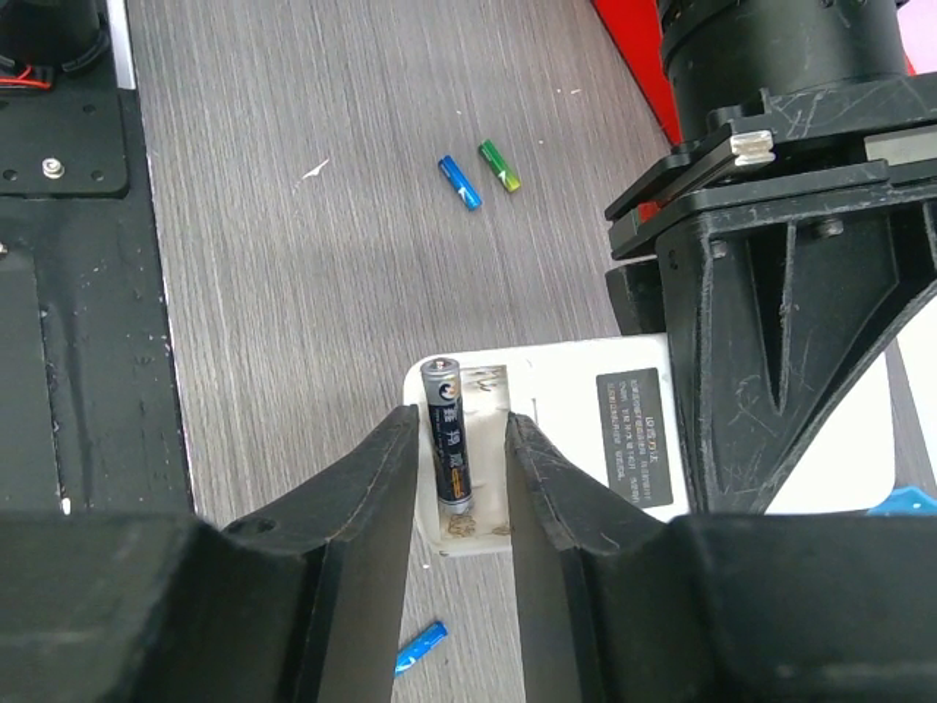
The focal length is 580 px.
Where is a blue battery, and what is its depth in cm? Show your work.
Location: (470, 196)
Opposite edges: (442, 158), (477, 207)
Size in pixels = √((477 - 442)² + (207 - 158)²) = 60 px
Actual size ≈ 4.3 cm
Depth = focal length × actual size / size in pixels = 580 × 4.3 / 60 = 41.6 cm
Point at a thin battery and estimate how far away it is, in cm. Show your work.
Location: (441, 372)
Opposite edges: (438, 359), (459, 513)
Size in pixels = √((459 - 438)² + (513 - 359)²) = 155 px
Actual size ≈ 4.1 cm
Depth = focal length × actual size / size in pixels = 580 × 4.1 / 155 = 15.3 cm
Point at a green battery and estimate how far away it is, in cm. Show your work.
Location: (489, 153)
Opposite edges: (483, 144), (517, 190)
Size in pixels = √((517 - 483)² + (190 - 144)²) = 57 px
Actual size ≈ 4.3 cm
Depth = focal length × actual size / size in pixels = 580 × 4.3 / 57 = 43.8 cm
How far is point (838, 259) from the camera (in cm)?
14.1
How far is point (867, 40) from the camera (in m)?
0.136
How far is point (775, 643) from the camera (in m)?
0.030
